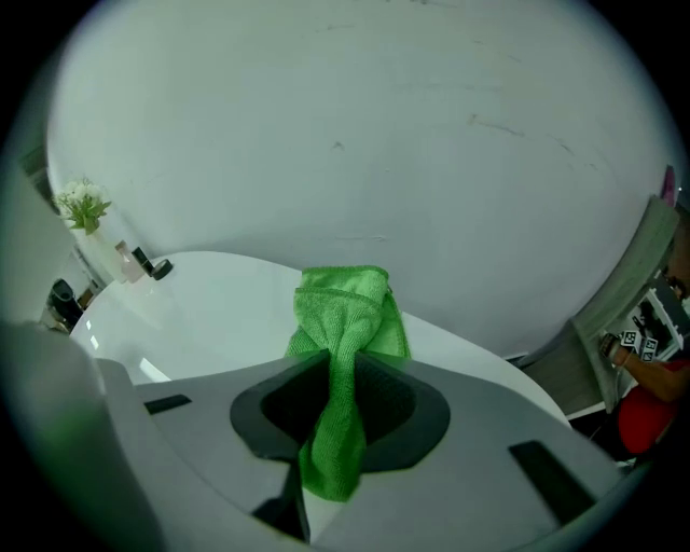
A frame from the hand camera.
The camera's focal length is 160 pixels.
A string stretched from the point at [243, 228] to the green cloth at [343, 322] would measure 23.8 cm.
The range from the camera to the green cloth at [343, 322] is 12.1 cm.
Of the pair the point at [251, 283] and the point at [243, 228], the one farther out is the point at [243, 228].
Looking at the point at [238, 228] and the point at [426, 183], what sits nearer the lens is the point at [426, 183].
The camera depth at the point at [218, 146] is 15.2 cm.
